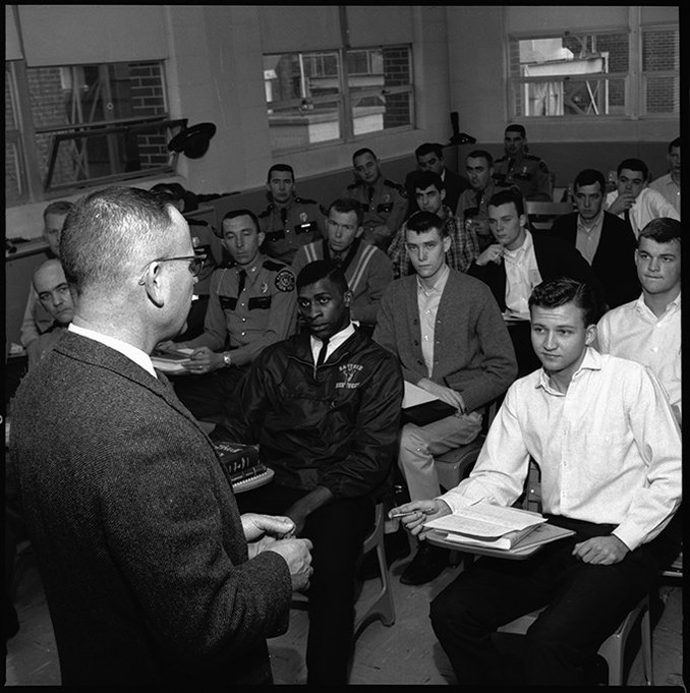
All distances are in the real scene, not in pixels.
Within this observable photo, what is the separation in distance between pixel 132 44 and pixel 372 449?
553cm

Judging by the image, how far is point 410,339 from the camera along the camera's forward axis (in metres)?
4.22

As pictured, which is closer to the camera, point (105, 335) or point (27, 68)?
point (105, 335)

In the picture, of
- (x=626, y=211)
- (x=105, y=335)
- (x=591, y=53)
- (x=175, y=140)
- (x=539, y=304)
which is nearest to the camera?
(x=105, y=335)

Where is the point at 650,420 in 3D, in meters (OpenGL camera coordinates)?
(0.92, -0.22, -2.72)

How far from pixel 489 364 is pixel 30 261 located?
3915 mm

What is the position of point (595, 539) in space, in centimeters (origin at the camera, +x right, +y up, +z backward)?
(72, -56, -261)

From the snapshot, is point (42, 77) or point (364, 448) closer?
point (364, 448)

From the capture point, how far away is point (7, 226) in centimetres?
655

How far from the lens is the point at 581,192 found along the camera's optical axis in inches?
218

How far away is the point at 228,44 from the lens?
8.52 m

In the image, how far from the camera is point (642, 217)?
624cm

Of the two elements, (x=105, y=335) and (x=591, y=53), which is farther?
(x=591, y=53)

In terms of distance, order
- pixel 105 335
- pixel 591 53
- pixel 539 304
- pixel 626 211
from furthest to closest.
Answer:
pixel 591 53 > pixel 626 211 > pixel 539 304 > pixel 105 335

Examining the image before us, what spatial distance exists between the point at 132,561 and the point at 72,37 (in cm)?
645

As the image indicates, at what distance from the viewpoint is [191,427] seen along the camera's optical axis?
1588 mm

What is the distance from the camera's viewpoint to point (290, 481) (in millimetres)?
3389

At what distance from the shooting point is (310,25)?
966 centimetres

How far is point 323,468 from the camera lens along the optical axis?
3.36m

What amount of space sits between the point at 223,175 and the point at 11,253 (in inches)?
104

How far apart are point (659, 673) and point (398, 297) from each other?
1992mm

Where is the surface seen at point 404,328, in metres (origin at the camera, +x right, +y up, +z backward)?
(0.28, 0.09, -4.23)

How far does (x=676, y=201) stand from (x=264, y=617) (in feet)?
18.9
